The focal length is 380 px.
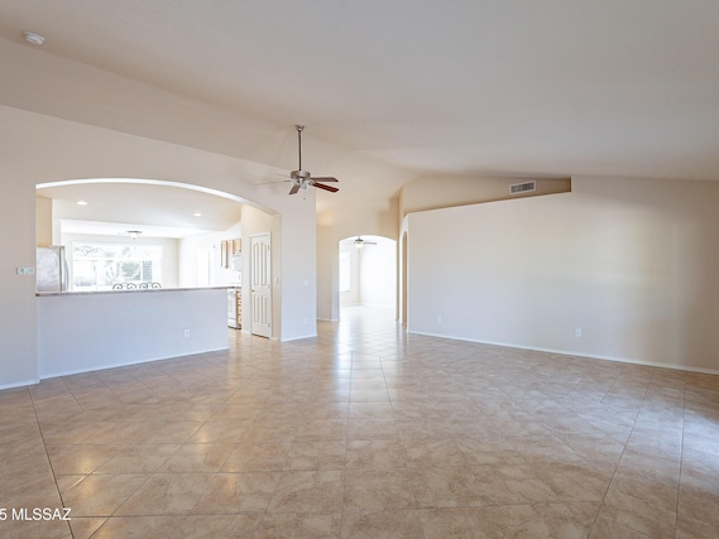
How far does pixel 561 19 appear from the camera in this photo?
2172 millimetres

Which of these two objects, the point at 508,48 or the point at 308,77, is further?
the point at 308,77

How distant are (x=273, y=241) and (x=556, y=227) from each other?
16.2 ft

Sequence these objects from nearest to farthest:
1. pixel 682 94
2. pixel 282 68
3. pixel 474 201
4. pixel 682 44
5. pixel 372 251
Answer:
pixel 682 44
pixel 682 94
pixel 282 68
pixel 474 201
pixel 372 251

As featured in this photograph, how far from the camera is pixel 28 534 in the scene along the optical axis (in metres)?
1.95

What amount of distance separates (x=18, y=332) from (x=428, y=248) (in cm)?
642

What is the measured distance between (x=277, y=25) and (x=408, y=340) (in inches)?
228

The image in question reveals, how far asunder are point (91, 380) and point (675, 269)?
7695 millimetres

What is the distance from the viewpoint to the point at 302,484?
7.82 feet

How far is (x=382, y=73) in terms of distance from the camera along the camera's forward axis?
3.28 metres

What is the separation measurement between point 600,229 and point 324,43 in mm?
4911

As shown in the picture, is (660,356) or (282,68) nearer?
(282,68)

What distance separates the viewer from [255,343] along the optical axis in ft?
22.8

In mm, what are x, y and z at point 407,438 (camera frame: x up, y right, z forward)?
(-1345, 384, 3015)

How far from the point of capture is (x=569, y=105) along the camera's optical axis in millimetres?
3253

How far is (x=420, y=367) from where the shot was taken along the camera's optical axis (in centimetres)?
523

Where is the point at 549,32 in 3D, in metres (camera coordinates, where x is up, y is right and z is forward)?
(1.45, 1.16, 2.31)

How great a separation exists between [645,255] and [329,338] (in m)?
5.32

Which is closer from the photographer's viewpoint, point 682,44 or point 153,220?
point 682,44

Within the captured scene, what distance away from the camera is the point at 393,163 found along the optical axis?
23.8 ft

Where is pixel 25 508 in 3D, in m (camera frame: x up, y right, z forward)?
(-1.34, -1.87, 2.17)

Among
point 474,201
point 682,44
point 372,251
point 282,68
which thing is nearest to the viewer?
point 682,44

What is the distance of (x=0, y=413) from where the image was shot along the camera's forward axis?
3.58 metres
